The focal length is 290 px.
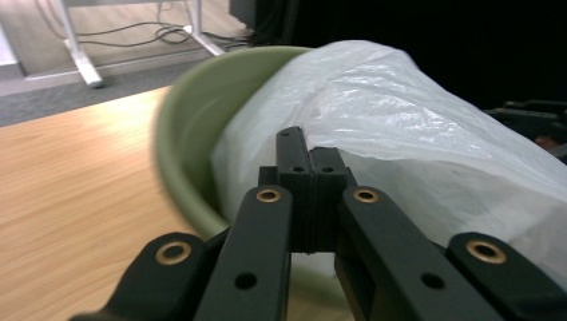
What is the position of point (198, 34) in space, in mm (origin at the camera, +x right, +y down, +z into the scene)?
(-591, -881, 2014)

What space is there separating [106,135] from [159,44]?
173.0 cm

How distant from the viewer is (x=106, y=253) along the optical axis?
11.60 inches

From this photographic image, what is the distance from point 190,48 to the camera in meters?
1.917

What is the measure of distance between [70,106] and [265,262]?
164.9 cm

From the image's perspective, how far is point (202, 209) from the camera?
0.119 m

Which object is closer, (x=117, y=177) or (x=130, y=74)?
(x=117, y=177)

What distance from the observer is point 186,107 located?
0.191m

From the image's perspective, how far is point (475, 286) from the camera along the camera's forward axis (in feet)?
0.175

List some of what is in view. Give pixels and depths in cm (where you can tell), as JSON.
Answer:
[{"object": "green bucket", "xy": [194, 100], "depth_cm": 20.2}, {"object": "translucent white plastic bag", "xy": [416, 121]}]

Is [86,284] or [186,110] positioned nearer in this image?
[186,110]

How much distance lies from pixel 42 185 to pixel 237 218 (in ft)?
1.257

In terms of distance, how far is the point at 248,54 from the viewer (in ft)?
0.765

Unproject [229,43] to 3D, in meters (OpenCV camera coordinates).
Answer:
(-0.386, -0.837, 2.068)

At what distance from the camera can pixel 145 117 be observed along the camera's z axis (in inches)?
17.74

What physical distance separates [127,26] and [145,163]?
2055 mm

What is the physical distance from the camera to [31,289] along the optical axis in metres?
0.261

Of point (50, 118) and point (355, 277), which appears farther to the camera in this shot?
point (50, 118)
